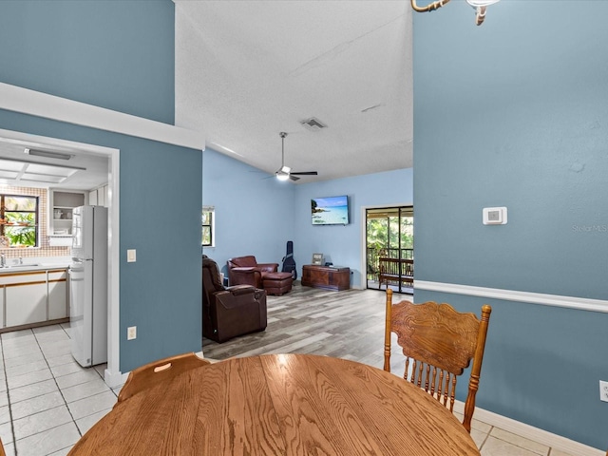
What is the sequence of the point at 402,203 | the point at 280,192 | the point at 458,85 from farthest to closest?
the point at 280,192 → the point at 402,203 → the point at 458,85

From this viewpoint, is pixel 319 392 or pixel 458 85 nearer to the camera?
pixel 319 392

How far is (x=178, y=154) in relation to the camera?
3186 mm

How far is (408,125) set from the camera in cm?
504

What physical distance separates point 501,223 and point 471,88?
3.39 feet

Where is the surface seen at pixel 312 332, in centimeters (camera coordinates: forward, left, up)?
(423, -11, -145)

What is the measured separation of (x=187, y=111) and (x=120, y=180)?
3.32 metres

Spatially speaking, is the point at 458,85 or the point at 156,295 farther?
the point at 156,295

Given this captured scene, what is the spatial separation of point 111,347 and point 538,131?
12.3ft

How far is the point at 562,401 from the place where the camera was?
6.32ft

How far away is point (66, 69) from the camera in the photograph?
261cm

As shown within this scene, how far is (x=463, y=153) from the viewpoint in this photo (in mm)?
2348

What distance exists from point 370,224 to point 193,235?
540 centimetres

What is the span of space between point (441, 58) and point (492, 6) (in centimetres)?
43

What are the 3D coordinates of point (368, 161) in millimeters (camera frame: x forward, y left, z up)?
(6824, -1430, 1494)

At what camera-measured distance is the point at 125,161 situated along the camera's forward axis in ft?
9.23

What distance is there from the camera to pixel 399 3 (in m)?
2.75

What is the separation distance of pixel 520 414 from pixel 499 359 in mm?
356

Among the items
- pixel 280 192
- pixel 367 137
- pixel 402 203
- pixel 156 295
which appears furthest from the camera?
pixel 280 192

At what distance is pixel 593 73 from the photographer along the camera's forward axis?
1844 mm

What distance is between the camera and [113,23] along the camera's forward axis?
2869 mm

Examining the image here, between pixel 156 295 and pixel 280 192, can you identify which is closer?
pixel 156 295

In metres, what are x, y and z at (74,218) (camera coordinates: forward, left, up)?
(3.39, 2.54, 0.11)
